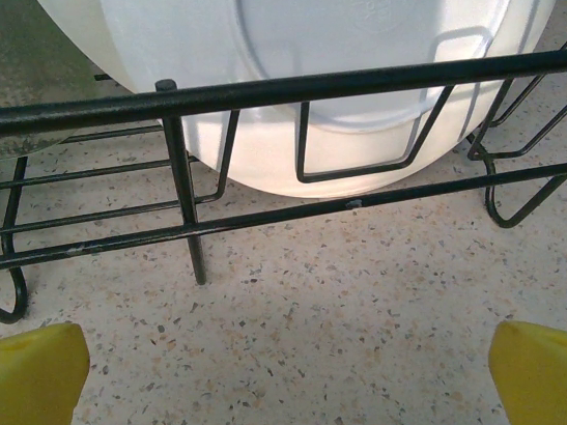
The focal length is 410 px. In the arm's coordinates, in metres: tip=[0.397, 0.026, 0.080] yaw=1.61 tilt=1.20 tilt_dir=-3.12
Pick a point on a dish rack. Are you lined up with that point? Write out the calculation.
Dish rack: at (170, 104)
Going straight down, the gripper lands at: (276, 421)
Offset right in the picture ≈ -0.024 m
Offset up in the picture ≈ 0.027 m
Picture right, in the arm's axes = (cos(yaw), sin(yaw)) = (cos(1.61), sin(1.61)) = (-0.039, 0.999)
Picture up, in the arm's axes = (-sin(yaw), cos(yaw)) = (-0.999, -0.039)
Move = offset right * picture right + offset up * picture up = -0.024 * (-0.039, 0.999) + 0.027 * (-0.999, -0.039) = (-0.026, -0.025) m
New position = tip + move = (0.397, 0.026) + (-0.026, -0.025) = (0.371, 0.001) m
Distance to move = sqrt((-0.026)^2 + (-0.025)^2) = 0.036 m
Lined up (within 0.02 m)? 0.036 >= 0.02, so no
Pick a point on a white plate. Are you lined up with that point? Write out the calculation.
White plate: at (228, 10)
Going straight down, the gripper lands at: (276, 421)
Offset right in the picture ≈ -0.021 m
Offset up in the picture ≈ 0.103 m
Picture right, in the arm's axes = (cos(yaw), sin(yaw)) = (cos(1.61), sin(1.61)) = (-0.039, 0.999)
Picture up, in the arm's axes = (-sin(yaw), cos(yaw)) = (-0.999, -0.039)
Move = offset right * picture right + offset up * picture up = -0.021 * (-0.039, 0.999) + 0.103 * (-0.999, -0.039) = (-0.102, -0.025) m
New position = tip + move = (0.397, 0.026) + (-0.102, -0.025) = (0.295, 0.001) m
Distance to move = sqrt((-0.102)^2 + (-0.025)^2) = 0.105 m
Lined up (within 0.02 m)? 0.105 >= 0.02, so no
